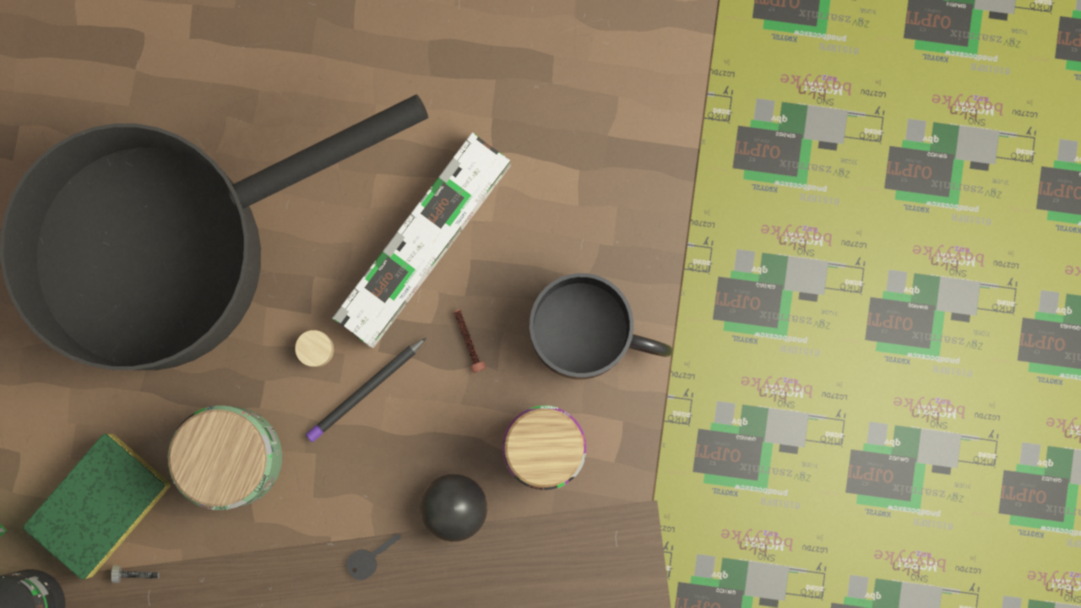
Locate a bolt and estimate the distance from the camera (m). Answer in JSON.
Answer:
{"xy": [120, 574], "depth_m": 1.986}

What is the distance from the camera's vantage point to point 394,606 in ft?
6.539

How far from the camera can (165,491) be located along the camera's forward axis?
6.561 ft

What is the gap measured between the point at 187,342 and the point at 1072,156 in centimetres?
137.7

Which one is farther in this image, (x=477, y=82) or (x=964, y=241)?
(x=964, y=241)

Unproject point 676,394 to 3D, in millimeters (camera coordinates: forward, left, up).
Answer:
(2941, -170, -113)

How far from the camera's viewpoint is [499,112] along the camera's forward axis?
2.018 metres

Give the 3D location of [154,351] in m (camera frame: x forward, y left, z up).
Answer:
(2.003, 0.328, -0.041)

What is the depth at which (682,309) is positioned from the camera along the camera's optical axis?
2947mm

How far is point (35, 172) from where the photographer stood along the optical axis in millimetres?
1913

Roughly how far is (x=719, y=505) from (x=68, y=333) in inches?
44.99

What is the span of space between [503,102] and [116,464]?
447 mm

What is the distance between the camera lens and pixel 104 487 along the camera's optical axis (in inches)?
77.30

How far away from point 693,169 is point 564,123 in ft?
0.385

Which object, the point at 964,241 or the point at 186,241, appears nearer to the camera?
the point at 186,241

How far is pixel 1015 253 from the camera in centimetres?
295.1

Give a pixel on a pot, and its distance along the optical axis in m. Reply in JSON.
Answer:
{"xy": [149, 239], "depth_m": 2.008}

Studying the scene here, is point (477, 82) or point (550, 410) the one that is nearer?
point (550, 410)

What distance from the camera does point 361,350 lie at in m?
2.006
